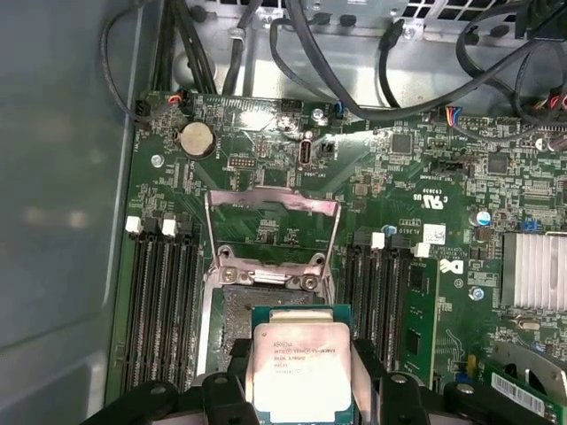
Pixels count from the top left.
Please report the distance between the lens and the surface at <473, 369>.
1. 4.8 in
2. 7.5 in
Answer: 2
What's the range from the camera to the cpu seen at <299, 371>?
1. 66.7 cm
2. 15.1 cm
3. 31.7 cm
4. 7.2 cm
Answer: 2
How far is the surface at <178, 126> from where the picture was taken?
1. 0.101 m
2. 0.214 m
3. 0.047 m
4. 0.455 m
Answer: 2
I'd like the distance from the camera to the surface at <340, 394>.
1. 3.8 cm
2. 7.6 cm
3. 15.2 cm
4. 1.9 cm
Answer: 3
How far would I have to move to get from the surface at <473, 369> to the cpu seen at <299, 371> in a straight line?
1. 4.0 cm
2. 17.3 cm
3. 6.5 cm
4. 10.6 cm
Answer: 4
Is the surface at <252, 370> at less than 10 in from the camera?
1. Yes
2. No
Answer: 1
